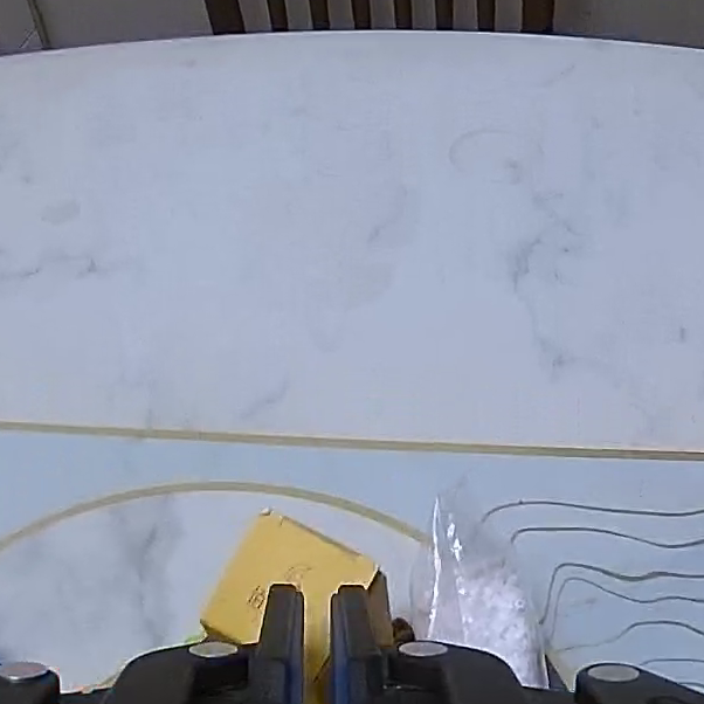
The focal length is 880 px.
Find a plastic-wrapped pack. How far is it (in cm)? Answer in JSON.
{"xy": [474, 601], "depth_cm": 22.1}
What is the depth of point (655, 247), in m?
0.35
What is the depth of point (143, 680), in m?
0.09
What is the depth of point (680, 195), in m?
0.37
